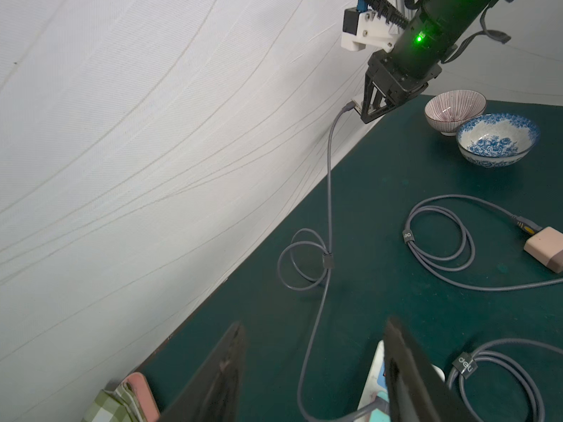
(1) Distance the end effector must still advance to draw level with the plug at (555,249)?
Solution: ~19.0 centimetres
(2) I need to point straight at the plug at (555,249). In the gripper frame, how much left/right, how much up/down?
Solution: Right by 33.0 centimetres, then down by 10.6 centimetres
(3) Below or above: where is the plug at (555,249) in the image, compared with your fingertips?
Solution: Above
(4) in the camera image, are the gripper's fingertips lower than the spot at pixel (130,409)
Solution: No
